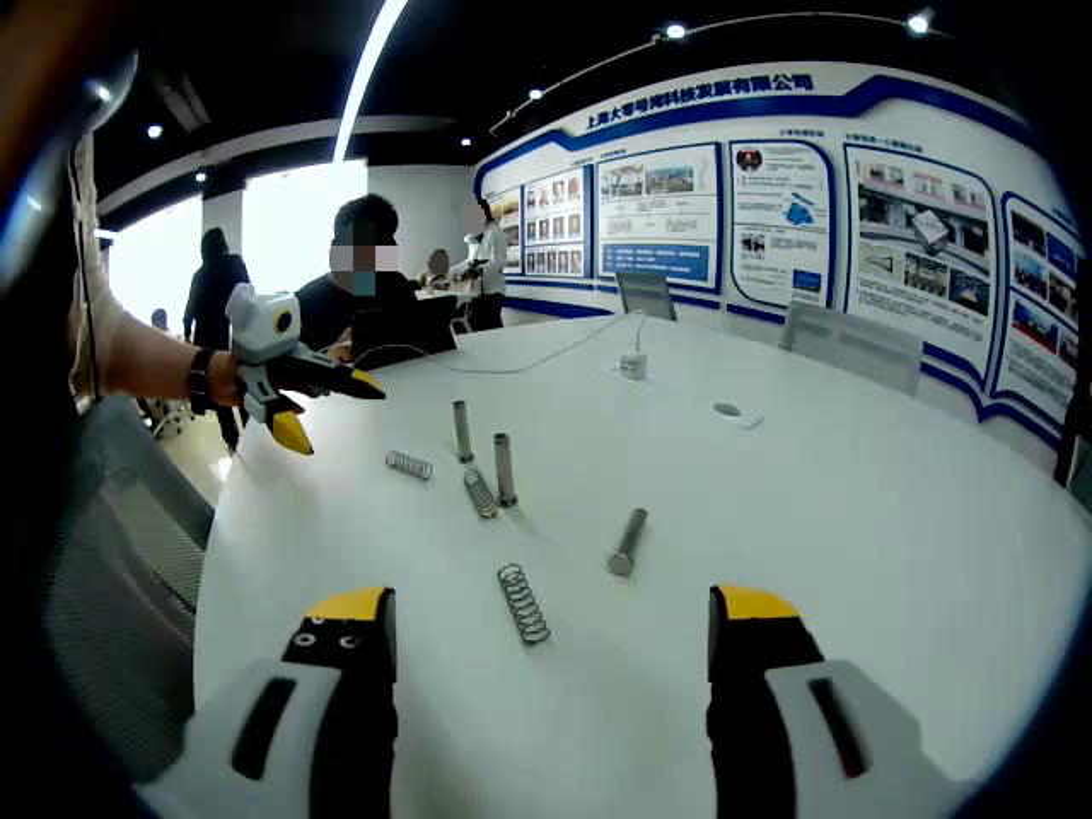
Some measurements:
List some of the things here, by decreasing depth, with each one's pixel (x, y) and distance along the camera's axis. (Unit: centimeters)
blue white poster: [555, 207]; 303.7 cm
blue white poster: [657, 212]; 219.3 cm
gray mesh chair: [649, 294]; 203.1 cm
blue white poster: [782, 207]; 146.9 cm
black laptop: [389, 335]; 65.0 cm
white power adapter: [632, 365]; 53.4 cm
metal pin: [464, 453]; 33.0 cm
metal spring: [405, 463]; 30.9 cm
metal spring: [476, 487]; 28.9 cm
metal pin: [507, 497]; 27.0 cm
metal pin: [621, 562]; 20.4 cm
metal spring: [529, 621]; 17.6 cm

